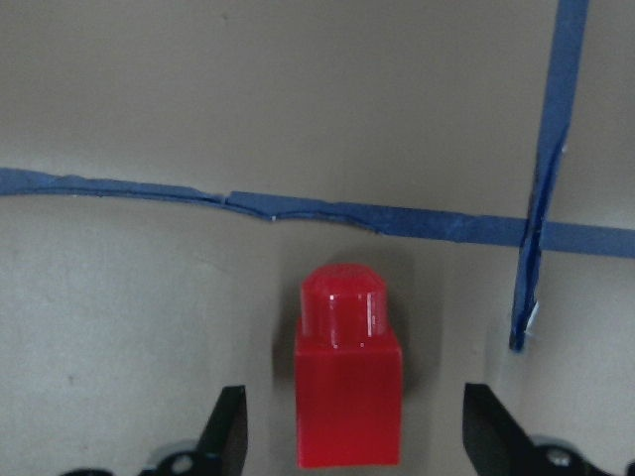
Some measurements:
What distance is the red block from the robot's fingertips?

3.2 centimetres.

